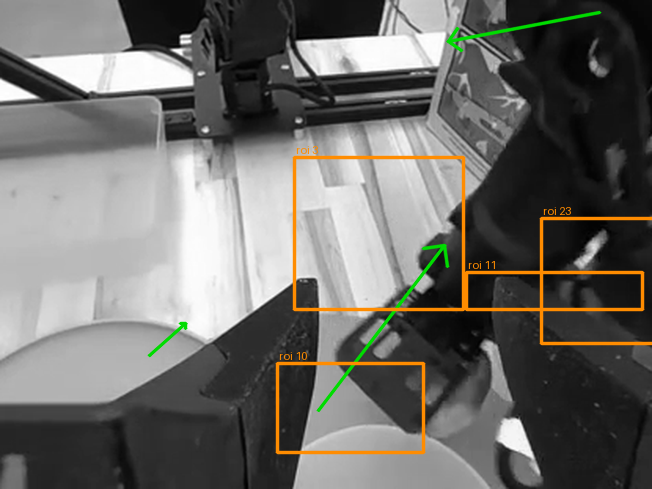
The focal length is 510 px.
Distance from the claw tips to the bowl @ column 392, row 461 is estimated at 28.6 cm.
